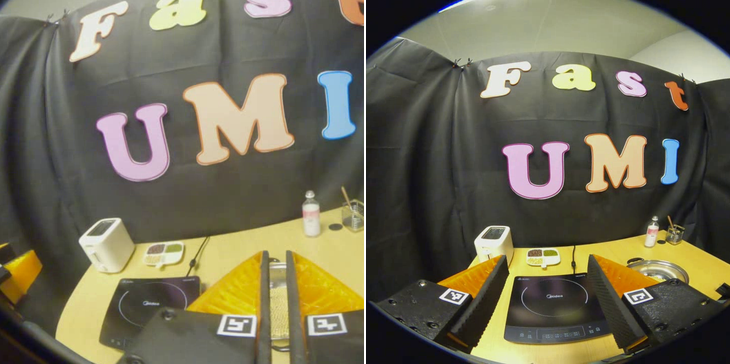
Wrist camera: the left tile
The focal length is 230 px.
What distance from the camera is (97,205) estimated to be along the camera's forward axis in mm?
888

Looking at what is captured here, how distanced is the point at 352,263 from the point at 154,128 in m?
0.814

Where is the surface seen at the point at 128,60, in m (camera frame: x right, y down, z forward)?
(-0.247, -0.477, 0.696)

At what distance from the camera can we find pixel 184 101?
0.743 metres

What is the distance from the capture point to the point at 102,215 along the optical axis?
0.901 m

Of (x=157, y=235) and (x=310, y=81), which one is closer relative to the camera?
(x=310, y=81)

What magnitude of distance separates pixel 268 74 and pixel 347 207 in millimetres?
653

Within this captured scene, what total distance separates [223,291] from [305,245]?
69.0 centimetres

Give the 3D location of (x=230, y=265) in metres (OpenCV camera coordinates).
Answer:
(0.134, 0.310, 0.668)

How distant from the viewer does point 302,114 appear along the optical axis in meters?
0.703

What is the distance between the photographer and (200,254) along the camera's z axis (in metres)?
0.781

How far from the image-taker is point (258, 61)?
2.202 ft

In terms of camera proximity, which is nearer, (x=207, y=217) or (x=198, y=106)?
(x=198, y=106)

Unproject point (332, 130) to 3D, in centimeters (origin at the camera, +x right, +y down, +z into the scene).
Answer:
(57.9, -23.0, 69.8)

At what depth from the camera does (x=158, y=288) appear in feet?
1.846

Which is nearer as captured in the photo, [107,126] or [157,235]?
[107,126]

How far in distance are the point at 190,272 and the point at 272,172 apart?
51.6 cm

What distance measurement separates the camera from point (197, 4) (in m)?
0.617

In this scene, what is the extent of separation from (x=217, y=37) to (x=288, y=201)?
799 millimetres

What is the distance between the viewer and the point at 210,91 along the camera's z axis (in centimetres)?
72.3

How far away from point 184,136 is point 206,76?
0.257m
